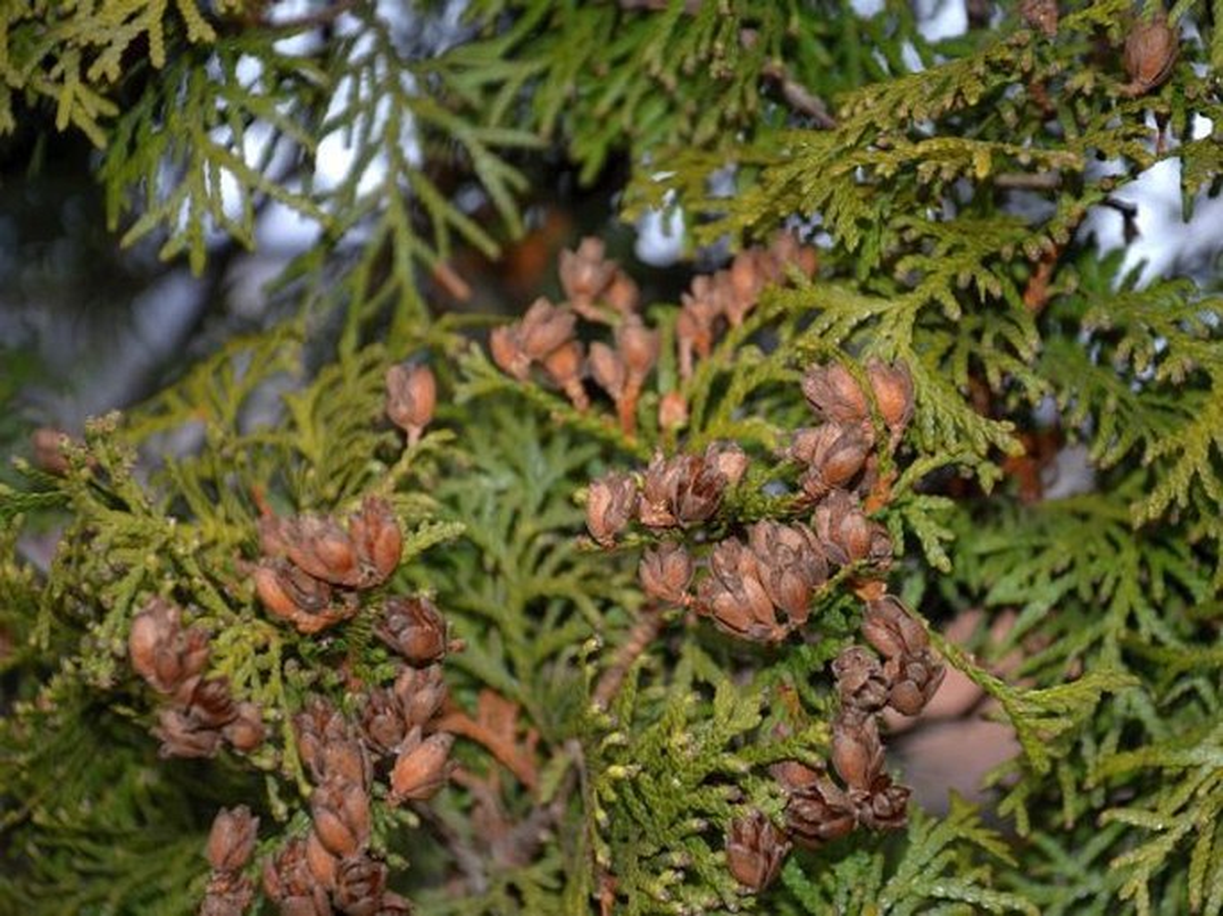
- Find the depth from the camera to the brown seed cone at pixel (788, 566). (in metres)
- roughly 0.272 m
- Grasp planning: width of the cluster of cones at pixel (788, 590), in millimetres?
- roughly 25 mm
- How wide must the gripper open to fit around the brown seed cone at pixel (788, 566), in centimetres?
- roughly 0.7 cm
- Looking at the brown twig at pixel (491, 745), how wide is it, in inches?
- roughly 0.1 in
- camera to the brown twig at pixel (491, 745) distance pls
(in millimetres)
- roughly 330 mm
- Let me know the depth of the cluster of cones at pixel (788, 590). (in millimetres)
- roughly 272 mm
